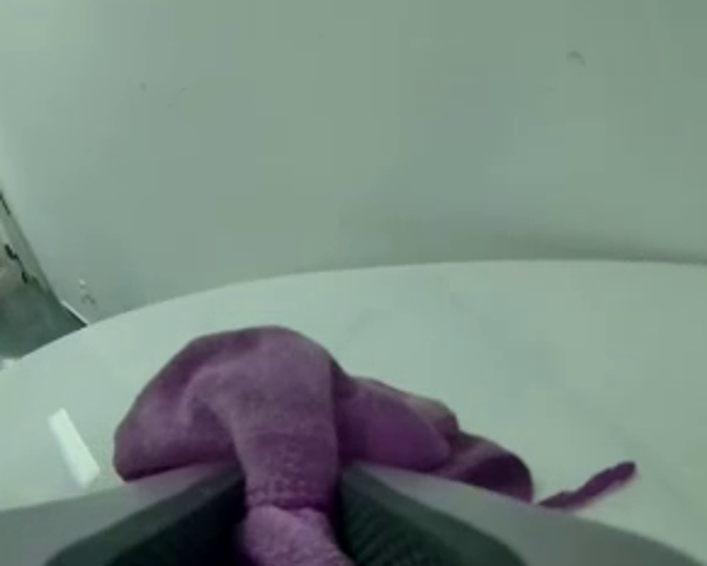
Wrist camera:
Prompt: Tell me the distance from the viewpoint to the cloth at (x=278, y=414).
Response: approximately 100 mm

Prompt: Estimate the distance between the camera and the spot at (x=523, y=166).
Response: approximately 243 mm

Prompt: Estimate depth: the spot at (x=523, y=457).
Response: approximately 131 mm

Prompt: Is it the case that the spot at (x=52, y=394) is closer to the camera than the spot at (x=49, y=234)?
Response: yes

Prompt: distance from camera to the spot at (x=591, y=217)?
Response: approximately 233 mm

